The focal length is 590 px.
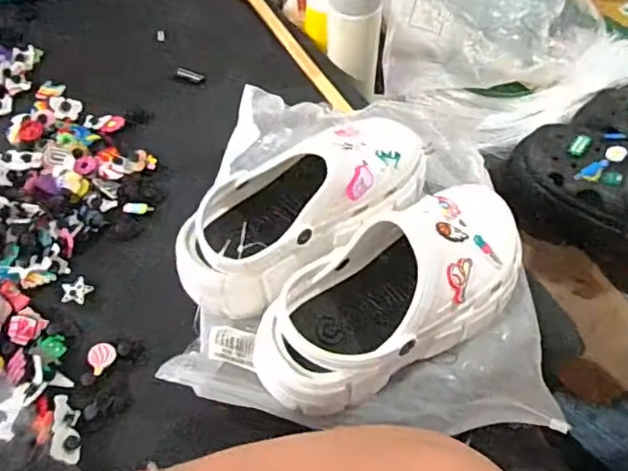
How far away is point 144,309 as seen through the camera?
1.723 ft

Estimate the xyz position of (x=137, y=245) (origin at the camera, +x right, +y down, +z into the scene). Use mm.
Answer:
(-172, 10, 565)

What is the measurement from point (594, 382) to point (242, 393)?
0.386 m

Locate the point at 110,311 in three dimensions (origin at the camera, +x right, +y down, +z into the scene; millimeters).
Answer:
(-184, 69, 525)

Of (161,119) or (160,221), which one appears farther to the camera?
(161,119)

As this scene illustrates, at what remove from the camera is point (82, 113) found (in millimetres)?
665

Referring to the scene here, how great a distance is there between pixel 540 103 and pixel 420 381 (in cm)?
54.9

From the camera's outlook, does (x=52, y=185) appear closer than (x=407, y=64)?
Yes

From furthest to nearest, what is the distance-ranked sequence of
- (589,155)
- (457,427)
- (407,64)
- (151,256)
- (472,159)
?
(407,64) > (589,155) > (472,159) > (151,256) > (457,427)

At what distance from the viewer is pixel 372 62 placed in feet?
2.454

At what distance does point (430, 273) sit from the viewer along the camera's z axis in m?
0.443

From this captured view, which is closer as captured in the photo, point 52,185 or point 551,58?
point 52,185

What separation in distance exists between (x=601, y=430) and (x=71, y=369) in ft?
2.081

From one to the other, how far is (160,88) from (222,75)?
77mm

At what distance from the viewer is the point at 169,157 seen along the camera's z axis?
2.070 ft

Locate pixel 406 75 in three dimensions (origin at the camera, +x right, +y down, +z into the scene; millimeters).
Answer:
(131, -229, 843)

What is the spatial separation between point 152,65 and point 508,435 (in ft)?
2.171

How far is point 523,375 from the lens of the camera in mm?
501

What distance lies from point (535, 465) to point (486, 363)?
346 mm

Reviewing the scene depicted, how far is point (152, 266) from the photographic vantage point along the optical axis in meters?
0.551

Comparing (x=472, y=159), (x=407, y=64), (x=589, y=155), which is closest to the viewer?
(x=472, y=159)

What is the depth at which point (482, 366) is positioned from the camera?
0.508m

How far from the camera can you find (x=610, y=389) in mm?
631
